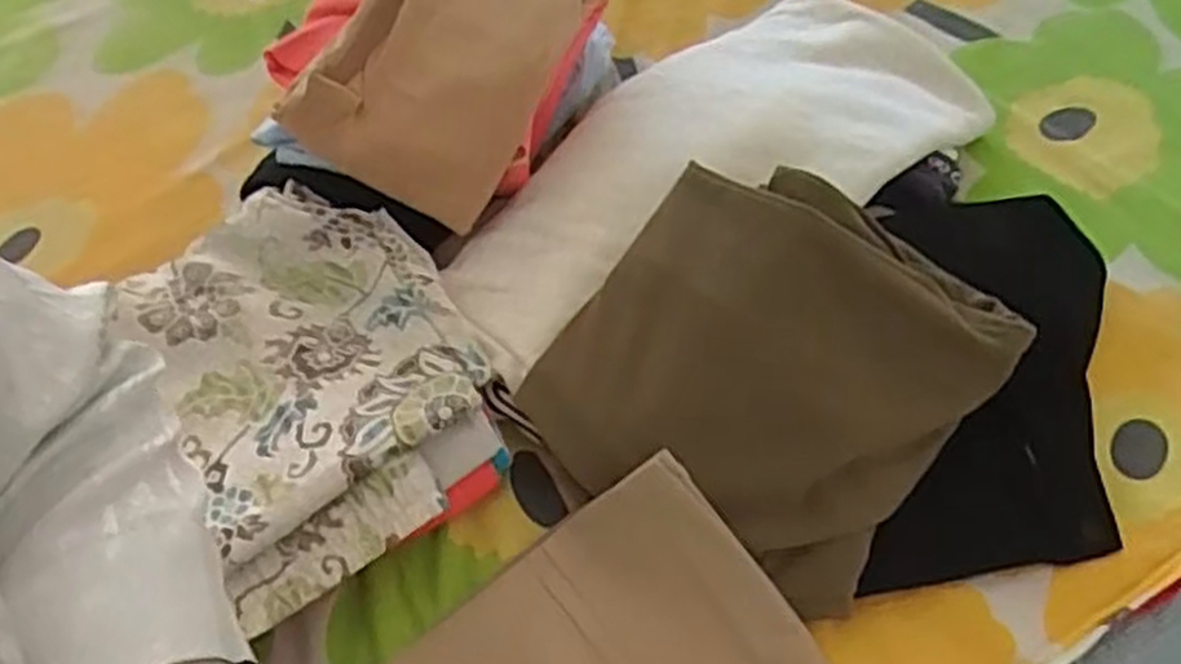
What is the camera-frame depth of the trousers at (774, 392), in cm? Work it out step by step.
Edges: (613, 270), (916, 481)
True span across the line of sight ≈ 24.0 cm
Span in pixels = √((916 − 613)² + (481 − 270)²) = 369 px
Focal length ≈ 960 px
Depth = focal length × true span ÷ span in pixels = 960 × 24.0 ÷ 369 = 62.4 cm
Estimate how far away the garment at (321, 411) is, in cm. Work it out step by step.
Edges: (218, 225), (393, 546)
True span across the line of sight ≈ 25.1 cm
Span in pixels = √((393 − 218)² + (546 − 225)²) = 366 px
Depth = focal length × true span ÷ span in pixels = 960 × 25.1 ÷ 366 = 65.8 cm
